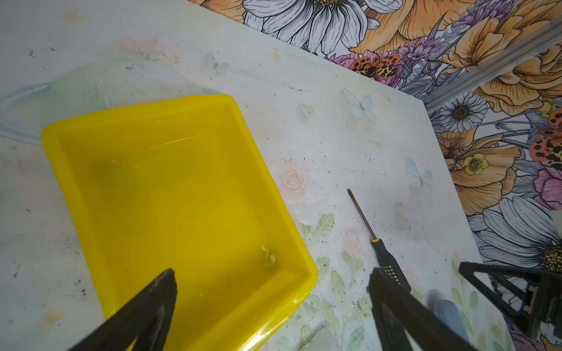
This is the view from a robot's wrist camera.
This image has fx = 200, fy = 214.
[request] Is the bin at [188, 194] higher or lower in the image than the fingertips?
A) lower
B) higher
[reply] B)
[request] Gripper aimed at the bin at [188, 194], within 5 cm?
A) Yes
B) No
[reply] B)
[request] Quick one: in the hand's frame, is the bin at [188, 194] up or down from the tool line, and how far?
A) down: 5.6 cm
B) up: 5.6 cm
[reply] A)
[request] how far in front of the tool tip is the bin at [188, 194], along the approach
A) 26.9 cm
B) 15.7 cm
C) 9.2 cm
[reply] B)
